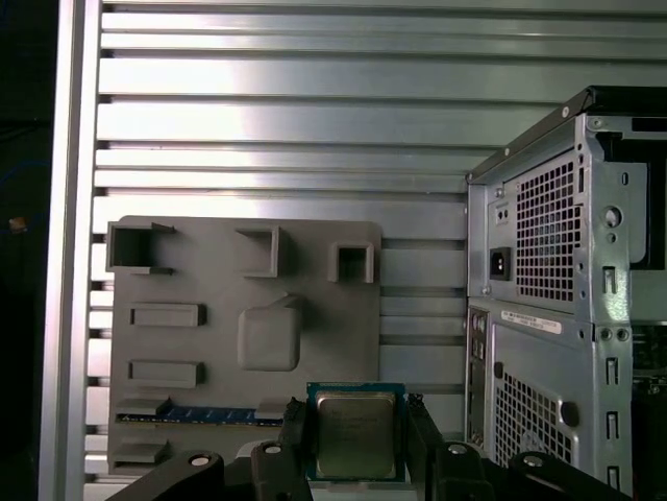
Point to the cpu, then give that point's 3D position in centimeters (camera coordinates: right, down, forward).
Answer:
[354, 434], at (0.8, 6.6, 15.1)

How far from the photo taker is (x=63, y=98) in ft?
1.147

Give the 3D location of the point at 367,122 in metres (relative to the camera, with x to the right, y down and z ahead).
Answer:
(0.028, -0.112, 0.348)

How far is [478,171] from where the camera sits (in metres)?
0.312

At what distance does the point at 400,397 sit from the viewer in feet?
0.512

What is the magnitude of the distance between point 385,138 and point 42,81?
1333 millimetres

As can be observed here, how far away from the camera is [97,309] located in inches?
13.62

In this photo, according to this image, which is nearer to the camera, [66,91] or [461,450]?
[461,450]

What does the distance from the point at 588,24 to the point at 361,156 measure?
0.228 meters

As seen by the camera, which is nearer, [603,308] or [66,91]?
[603,308]

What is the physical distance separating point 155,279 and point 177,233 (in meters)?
0.042

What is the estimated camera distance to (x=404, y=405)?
15.4 centimetres

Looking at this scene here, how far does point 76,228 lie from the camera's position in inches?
13.65

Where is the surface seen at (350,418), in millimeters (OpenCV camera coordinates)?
(6, 60, 151)

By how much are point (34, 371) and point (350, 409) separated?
138.4cm

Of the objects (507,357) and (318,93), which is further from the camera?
(318,93)

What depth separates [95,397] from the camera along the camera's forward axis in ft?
1.117

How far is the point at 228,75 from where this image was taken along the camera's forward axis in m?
0.350
